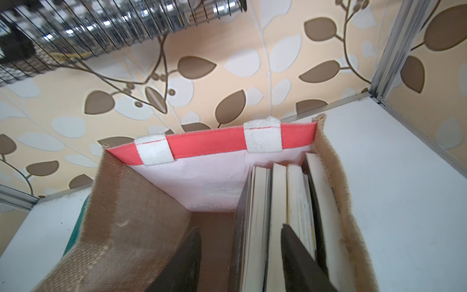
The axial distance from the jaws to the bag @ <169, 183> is 13.3 centimetres.
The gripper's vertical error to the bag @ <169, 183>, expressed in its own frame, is 7.4 centimetres down.
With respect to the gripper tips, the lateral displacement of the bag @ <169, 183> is 10.5 centimetres left.
